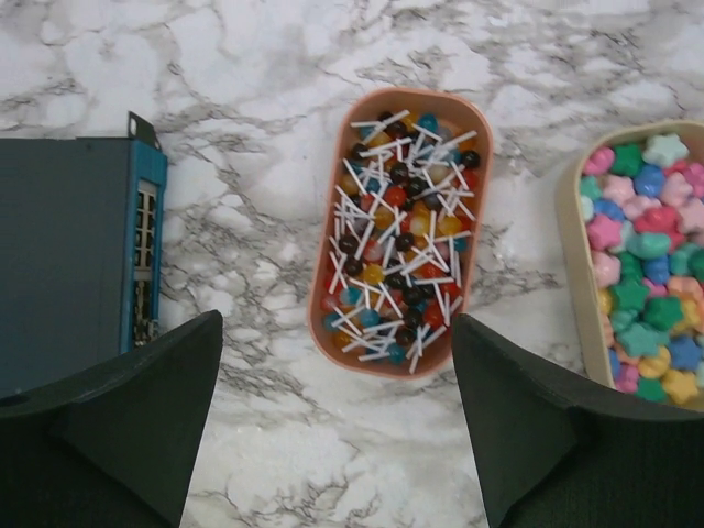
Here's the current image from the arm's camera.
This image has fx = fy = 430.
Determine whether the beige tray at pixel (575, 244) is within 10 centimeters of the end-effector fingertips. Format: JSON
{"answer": false}
